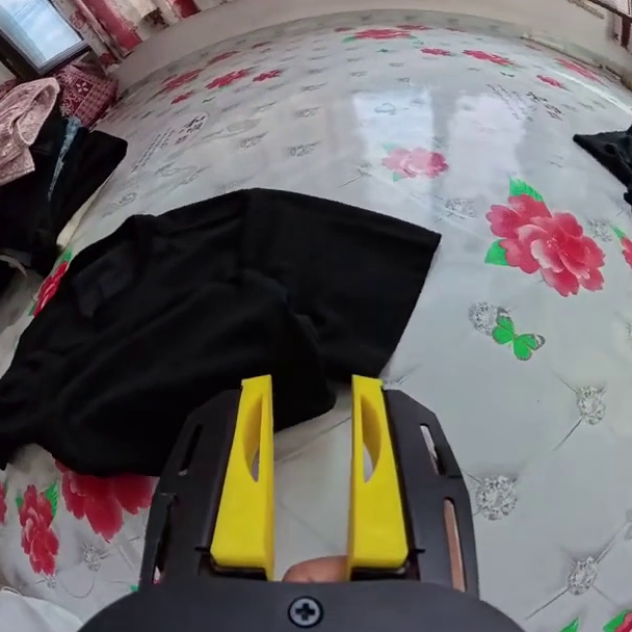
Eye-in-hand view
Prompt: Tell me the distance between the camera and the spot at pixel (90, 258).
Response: About 46.8 cm

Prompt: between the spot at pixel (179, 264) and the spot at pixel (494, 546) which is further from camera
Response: The spot at pixel (179, 264)

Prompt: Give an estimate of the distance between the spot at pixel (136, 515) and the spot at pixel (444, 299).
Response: About 42.3 cm

